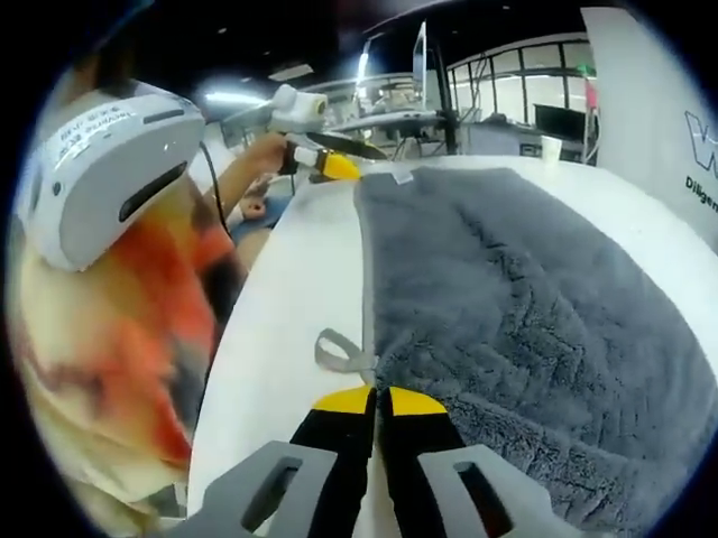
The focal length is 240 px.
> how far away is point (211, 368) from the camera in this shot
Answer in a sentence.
The camera is separated from point (211, 368) by 149 mm.
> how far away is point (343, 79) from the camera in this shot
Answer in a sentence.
The camera is separated from point (343, 79) by 4257 mm.
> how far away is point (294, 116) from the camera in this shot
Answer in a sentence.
The camera is separated from point (294, 116) by 271 mm.
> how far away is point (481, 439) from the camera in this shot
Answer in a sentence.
The camera is separated from point (481, 439) by 84 mm.
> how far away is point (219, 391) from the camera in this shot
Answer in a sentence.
The camera is separated from point (219, 391) by 131 mm.
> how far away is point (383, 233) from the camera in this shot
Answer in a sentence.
The camera is separated from point (383, 233) by 249 mm.
